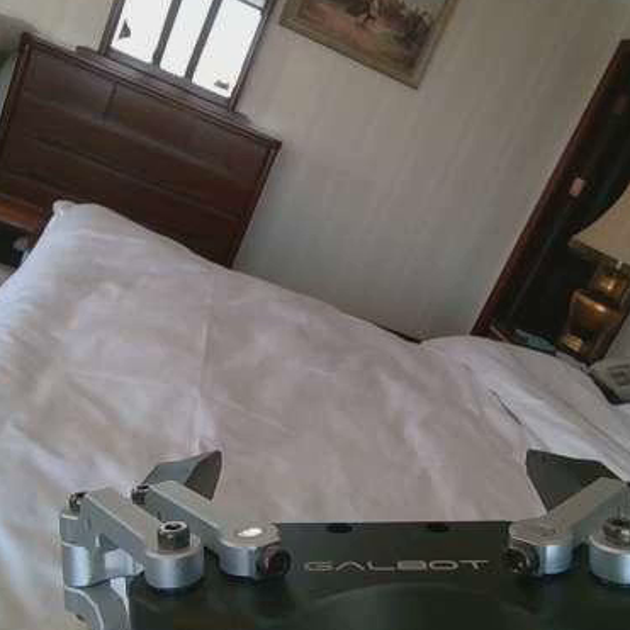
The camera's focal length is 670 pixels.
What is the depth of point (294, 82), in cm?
338.7
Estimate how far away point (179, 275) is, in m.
1.412
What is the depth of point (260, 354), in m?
1.200
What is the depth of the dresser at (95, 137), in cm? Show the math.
True size ~ 111.2 cm
Edge pixels: (4, 108), (260, 191)
Size in the image = sqrt((260 - 4)**2 + (191 - 108)**2) = 269 px
Distance = focal length * true size / size in the image = 670 * 111.2 / 269 = 277.0 cm
